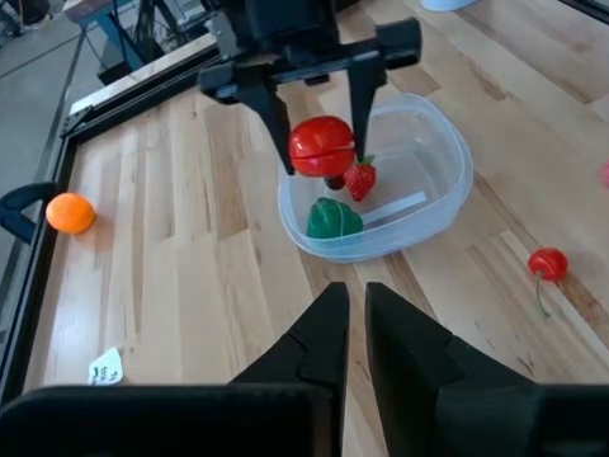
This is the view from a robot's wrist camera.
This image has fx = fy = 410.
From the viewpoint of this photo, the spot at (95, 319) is 45 centimetres away.
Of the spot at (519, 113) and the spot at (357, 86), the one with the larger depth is the spot at (519, 113).
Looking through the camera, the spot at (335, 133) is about 29 centimetres away.
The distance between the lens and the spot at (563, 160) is 35 centimetres.
